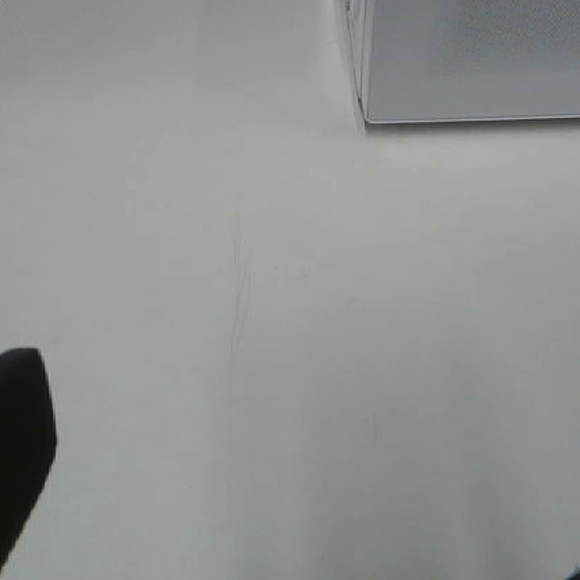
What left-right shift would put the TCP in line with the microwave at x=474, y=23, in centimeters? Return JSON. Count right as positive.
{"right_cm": 11.1}
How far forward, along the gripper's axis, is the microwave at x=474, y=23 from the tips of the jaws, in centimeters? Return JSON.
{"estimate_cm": 40.4}
